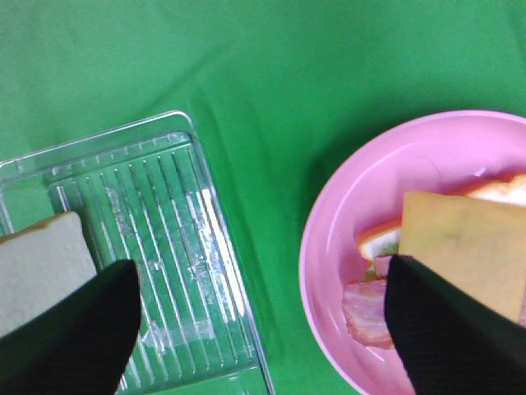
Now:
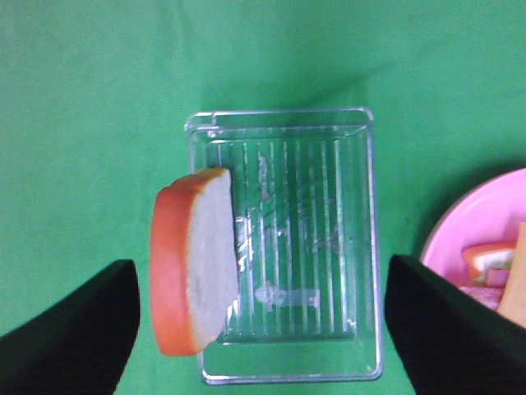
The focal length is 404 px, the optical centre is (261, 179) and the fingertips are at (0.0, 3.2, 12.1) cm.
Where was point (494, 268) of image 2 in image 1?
[381, 255]
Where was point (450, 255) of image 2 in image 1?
[344, 246]
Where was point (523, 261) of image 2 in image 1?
[412, 240]
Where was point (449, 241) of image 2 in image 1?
[338, 230]
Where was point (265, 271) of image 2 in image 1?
[148, 312]
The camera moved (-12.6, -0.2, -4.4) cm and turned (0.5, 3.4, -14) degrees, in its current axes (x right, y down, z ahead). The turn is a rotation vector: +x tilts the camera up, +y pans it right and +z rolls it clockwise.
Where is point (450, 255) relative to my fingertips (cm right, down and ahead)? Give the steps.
Match in image 1: (344, 246)
Lens distortion: small
Without the rotation = (344, 246) rotated by (-0.5, -3.4, 14) degrees = (301, 264)
Shift in x = 301 − 450 = -149 px
Pixels from centre = 301 − 261 = 40 px
Depth = (focal length × move right − pixels from centre × move ahead) ÷ shift = (404 × (-12.6) − 40 × (-4.4)) ÷ (-149) = (-5090.4 − (-176)) ÷ (-149) = -4914.4 ÷ (-149) = 33.0 cm
Right of the camera ≈ 15.3 cm
Down from the camera ≈ 6.1 cm
From the fingertips = (right, down, depth) − fingertips = (15.3, 6.1, 33.0) − (0.0, 3.2, 12.1) = (15.3, 2.9, 20.9) cm
Would the fingertips close on that exact spot? no
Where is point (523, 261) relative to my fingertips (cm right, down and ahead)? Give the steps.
Match in image 1: (412, 240)
Lens distortion: small
Without the rotation = (412, 240) rotated by (-0.5, -3.4, 14) degrees = (367, 274)
Shift in x = 367 − 523 = -156 px
Pixels from centre = 367 − 261 = 106 px
Depth = (focal length × move right − pixels from centre × move ahead) ÷ shift = (404 × (-12.6) − 106 × (-4.4)) ÷ (-156) = (-5090.4 − (-466.4)) ÷ (-156) = -4624 ÷ (-156) = 29.6 cm
Right of the camera ≈ 19.0 cm
Down from the camera ≈ 5.9 cm
From the fingertips = (right, down, depth) − fingertips = (19.0, 5.9, 29.6) − (0.0, 3.2, 12.1) = (19.0, 2.7, 17.5) cm
Would the fingertips close on that exact spot? no
